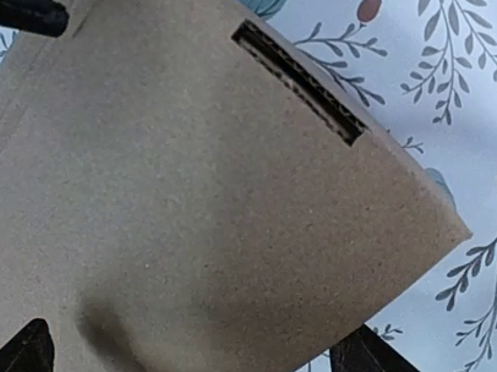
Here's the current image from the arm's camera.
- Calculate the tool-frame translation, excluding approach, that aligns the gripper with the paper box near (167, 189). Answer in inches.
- 0.2 in to the left, 1.5 in up.
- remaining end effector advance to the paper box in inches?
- Approx. 0.4 in.
